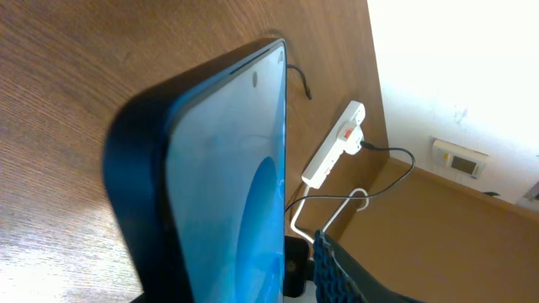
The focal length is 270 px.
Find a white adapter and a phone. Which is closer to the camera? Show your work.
White adapter: at (345, 137), depth ≈ 54.6 cm
Phone: at (194, 156), depth ≈ 3.9 cm
Comparison: 3.9 < 54.6
Answer: phone
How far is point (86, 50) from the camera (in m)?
0.222
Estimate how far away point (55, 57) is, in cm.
21.0
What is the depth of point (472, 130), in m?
0.609
